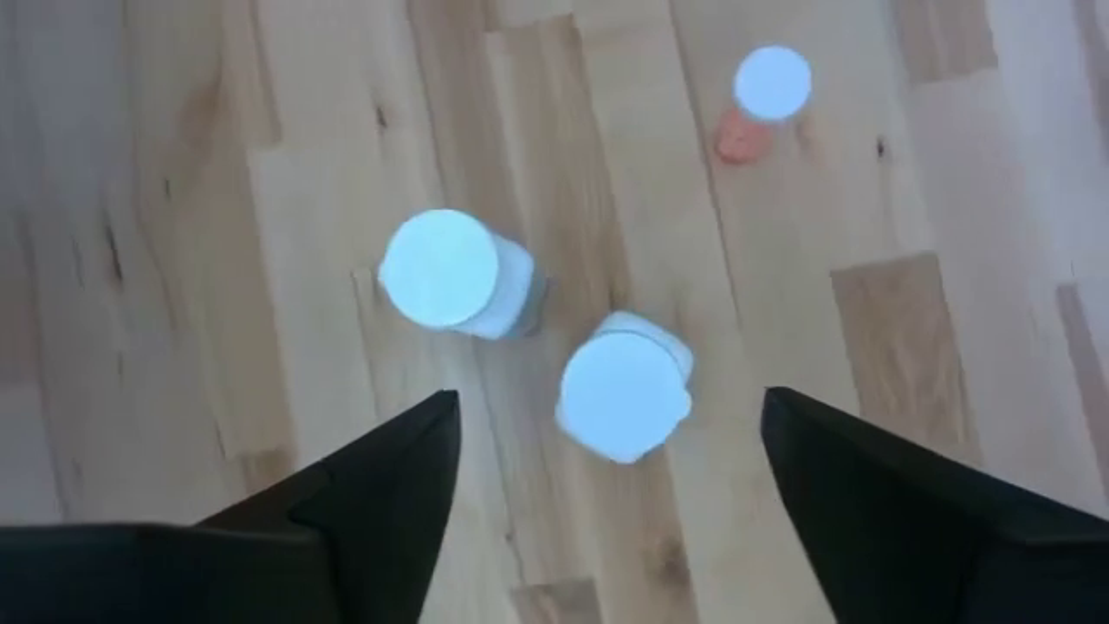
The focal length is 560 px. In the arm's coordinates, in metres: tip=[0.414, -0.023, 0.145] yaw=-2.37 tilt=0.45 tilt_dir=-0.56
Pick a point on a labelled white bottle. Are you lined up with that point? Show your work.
Labelled white bottle: at (460, 278)
Where the gripper would land: (617, 396)
Offset right in the image ≈ -0.051 m
Offset up in the image ≈ 0.038 m
Image right, in the arm's axes = (cos(yaw), sin(yaw)) = (cos(-2.37), sin(-2.37)) = (-0.717, -0.697)
Image up, in the arm's axes = (-sin(yaw), cos(yaw)) = (0.697, -0.717)
Move = offset right × image right + offset up × image up = -0.051 × (-0.717, -0.697) + 0.038 × (0.697, -0.717) = (0.063, 0.008) m
Target = tip + move = (0.414, -0.023) + (0.063, 0.008) = (0.477, -0.015) m
Length of the move = √(0.063² + 0.008²) = 0.064 m
Lined up (within 0.02 m)? 0.064 ≥ 0.02, so no
